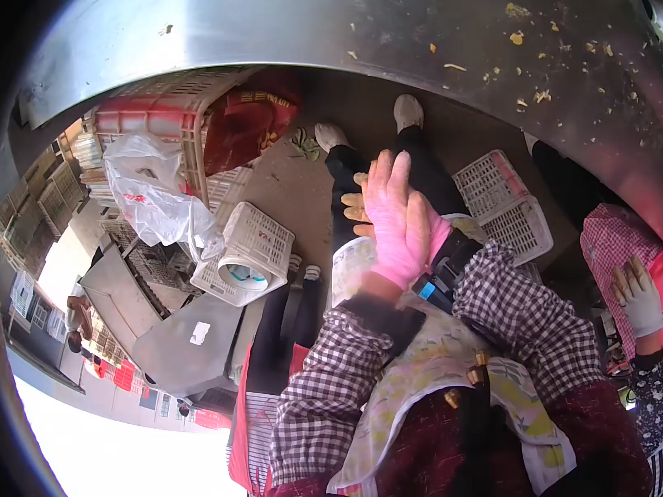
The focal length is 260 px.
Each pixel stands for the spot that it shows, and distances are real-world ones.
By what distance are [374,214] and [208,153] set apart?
0.62 m

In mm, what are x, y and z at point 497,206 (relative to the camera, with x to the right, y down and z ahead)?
(523, -140, 680)

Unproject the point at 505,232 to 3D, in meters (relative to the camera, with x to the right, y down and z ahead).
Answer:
(0.752, -0.077, 0.924)

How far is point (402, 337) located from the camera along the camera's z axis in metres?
0.31

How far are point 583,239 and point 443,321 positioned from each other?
0.46 metres

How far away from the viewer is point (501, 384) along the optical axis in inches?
6.45

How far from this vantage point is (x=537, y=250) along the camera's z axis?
767mm

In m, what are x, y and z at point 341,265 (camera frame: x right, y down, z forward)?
(0.021, 0.038, 0.558)

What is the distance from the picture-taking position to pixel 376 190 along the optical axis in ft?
1.06

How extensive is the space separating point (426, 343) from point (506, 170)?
73.3 cm

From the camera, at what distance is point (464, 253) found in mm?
277

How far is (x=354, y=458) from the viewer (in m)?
0.16

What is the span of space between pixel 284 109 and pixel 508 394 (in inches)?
29.93

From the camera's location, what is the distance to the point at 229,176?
70.3 cm

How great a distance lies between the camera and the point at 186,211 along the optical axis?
44.7cm

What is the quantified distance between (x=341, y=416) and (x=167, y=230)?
1.523 feet

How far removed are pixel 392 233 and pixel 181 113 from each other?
373 millimetres

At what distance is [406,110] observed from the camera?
720mm
